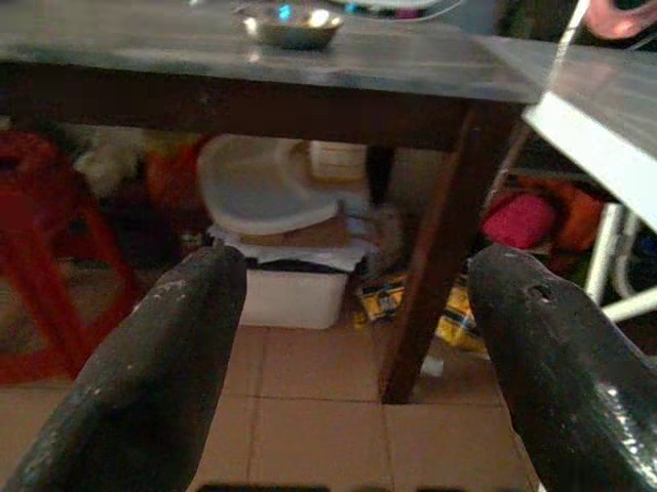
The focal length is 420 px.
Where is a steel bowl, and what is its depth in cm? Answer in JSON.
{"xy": [283, 31], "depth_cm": 46.1}
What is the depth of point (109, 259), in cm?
90.9
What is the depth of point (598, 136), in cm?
37.7
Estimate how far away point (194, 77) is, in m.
0.450
